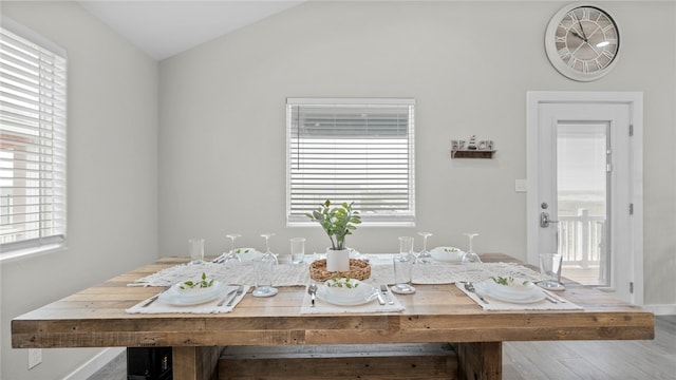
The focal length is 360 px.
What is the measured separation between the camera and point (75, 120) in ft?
7.08

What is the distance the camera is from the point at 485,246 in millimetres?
3125

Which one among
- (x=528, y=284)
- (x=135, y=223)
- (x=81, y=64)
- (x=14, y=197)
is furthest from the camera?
(x=135, y=223)

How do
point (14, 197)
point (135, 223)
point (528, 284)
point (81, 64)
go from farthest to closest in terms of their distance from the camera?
point (135, 223), point (81, 64), point (14, 197), point (528, 284)

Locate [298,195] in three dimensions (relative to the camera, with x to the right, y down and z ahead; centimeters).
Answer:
(-34, 5, 310)

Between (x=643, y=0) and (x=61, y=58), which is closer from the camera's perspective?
(x=61, y=58)

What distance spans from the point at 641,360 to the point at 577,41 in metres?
2.54

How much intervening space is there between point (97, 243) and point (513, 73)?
3.47 meters

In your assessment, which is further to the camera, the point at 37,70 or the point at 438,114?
the point at 438,114

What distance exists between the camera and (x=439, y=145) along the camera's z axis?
310 centimetres

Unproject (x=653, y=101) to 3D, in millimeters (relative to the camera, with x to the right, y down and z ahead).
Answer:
(2775, -776, 3145)

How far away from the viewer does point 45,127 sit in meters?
1.98

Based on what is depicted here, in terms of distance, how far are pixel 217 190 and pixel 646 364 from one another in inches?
132

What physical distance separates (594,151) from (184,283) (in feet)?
11.3

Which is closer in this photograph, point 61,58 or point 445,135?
point 61,58

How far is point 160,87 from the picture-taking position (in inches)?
120

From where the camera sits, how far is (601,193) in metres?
3.18

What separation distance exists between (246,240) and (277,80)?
54.9 inches

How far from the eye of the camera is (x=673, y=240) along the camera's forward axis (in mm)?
3166

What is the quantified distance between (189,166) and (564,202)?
330 centimetres

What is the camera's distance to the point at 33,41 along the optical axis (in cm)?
186

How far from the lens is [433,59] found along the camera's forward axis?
3.09m

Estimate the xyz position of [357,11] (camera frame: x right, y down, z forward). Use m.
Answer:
(0.17, -1.54, 3.08)
